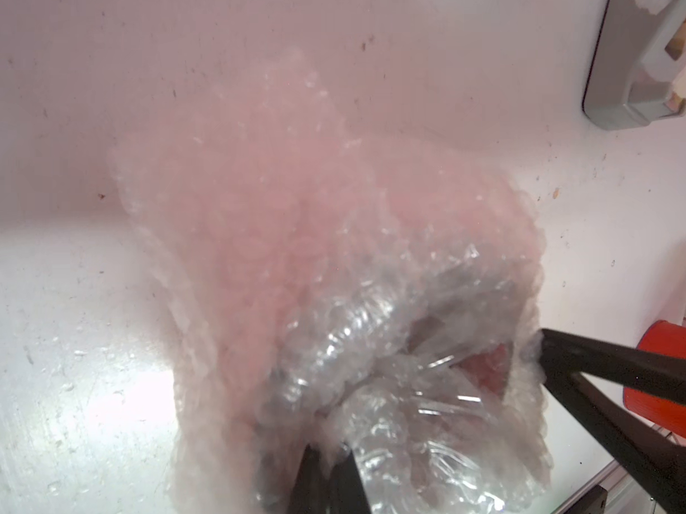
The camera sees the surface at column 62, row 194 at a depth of 0.12 m.
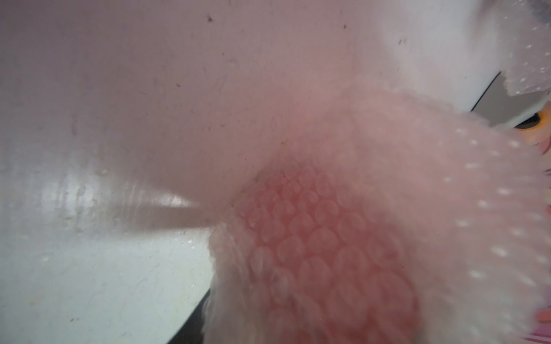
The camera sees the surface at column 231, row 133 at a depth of 0.09 m.
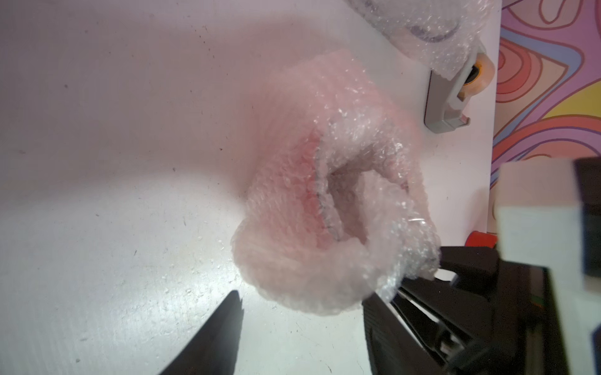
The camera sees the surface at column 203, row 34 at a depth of 0.15 m.
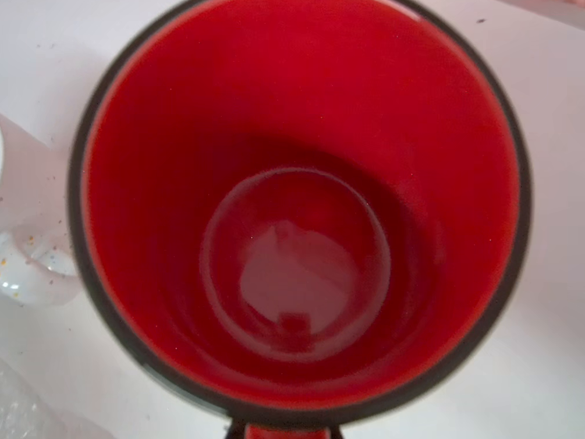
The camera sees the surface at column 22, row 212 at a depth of 0.19 m.
